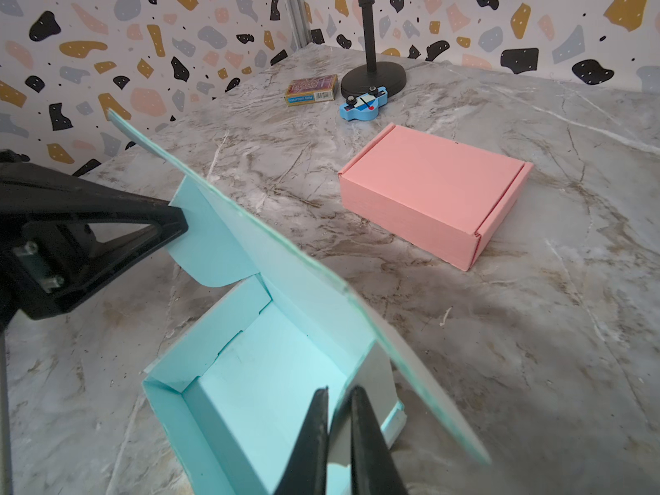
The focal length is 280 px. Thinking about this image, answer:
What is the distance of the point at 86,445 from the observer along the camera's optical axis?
22.4cm

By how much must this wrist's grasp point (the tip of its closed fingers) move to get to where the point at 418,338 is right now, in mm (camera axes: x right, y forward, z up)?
(67, 121, -17)

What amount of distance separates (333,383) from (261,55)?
75.8 cm

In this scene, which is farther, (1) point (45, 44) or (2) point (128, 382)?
(1) point (45, 44)

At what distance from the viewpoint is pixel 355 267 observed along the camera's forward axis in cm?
26.9

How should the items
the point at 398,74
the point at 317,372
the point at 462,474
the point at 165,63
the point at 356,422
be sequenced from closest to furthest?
the point at 356,422 → the point at 462,474 → the point at 317,372 → the point at 398,74 → the point at 165,63

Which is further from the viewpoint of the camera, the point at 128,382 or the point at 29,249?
the point at 128,382

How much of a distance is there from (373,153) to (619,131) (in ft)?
0.92

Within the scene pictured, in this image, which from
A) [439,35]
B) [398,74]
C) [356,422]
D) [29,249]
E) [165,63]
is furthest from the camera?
[165,63]

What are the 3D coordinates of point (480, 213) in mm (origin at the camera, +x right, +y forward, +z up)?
(123, 222, 26)

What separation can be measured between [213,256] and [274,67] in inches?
23.80

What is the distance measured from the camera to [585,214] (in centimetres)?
24.9

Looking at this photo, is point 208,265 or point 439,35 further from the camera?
point 439,35

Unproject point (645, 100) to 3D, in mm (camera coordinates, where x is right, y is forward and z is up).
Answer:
(385, 322, 168)

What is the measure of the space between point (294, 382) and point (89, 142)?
2.075 ft

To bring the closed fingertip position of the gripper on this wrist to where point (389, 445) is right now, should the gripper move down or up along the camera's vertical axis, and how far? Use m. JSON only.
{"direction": "down", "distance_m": 0.065}

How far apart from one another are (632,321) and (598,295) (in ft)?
0.08

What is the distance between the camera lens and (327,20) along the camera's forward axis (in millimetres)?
663

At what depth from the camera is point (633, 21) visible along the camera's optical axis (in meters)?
0.33

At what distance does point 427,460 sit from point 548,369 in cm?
10.0

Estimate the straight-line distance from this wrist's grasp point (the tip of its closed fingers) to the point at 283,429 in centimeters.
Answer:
12.8

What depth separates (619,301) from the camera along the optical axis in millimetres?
199

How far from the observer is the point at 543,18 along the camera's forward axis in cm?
39.0

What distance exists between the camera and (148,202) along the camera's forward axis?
0.16 m

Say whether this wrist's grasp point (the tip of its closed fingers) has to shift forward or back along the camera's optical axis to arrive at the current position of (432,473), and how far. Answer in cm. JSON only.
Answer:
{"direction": "forward", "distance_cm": 7.2}

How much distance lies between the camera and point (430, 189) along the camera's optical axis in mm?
250

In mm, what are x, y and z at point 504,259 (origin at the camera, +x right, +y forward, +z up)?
(154, 239, -9)
